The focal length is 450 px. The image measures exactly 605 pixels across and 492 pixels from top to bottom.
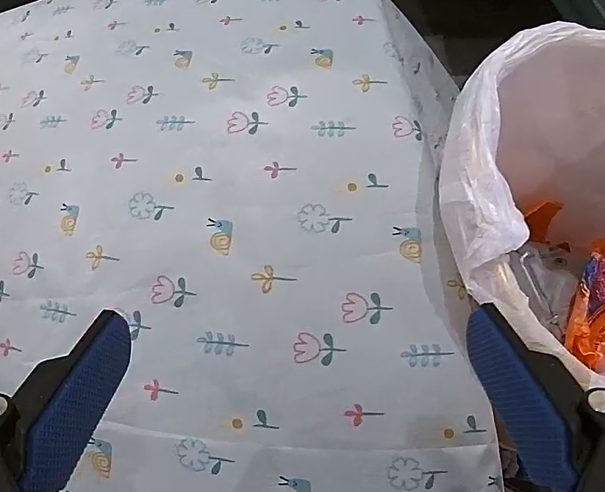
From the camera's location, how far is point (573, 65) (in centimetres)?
26.0

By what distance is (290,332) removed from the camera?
21.6 cm

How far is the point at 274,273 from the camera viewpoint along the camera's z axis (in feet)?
0.745

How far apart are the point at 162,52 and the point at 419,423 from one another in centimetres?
28.7

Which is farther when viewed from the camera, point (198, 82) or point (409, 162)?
point (198, 82)

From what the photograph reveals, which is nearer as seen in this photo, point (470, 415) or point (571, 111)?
point (470, 415)

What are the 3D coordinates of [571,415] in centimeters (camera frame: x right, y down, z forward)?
(5.1, 3.4, 7.1)

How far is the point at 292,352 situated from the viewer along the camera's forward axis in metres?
0.212

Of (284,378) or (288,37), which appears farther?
(288,37)

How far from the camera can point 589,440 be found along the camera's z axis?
0.219 ft

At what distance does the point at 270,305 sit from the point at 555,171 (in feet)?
0.967

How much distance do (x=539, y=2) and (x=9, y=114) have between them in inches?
43.94

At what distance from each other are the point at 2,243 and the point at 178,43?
186 mm

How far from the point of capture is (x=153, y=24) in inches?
12.04

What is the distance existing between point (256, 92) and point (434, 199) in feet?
0.419

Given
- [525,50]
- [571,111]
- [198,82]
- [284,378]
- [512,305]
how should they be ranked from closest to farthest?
[512,305] → [284,378] → [525,50] → [198,82] → [571,111]

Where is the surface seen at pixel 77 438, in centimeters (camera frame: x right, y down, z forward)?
(-4.7, 4.2, 8.2)

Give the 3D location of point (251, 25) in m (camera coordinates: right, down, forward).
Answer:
(-0.037, -0.157, 0.296)

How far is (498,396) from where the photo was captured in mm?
97

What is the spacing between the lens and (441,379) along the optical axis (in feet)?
0.660

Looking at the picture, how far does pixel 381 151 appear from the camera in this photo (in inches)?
9.75

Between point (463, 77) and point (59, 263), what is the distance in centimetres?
81.4

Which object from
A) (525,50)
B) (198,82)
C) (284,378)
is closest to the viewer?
(284,378)
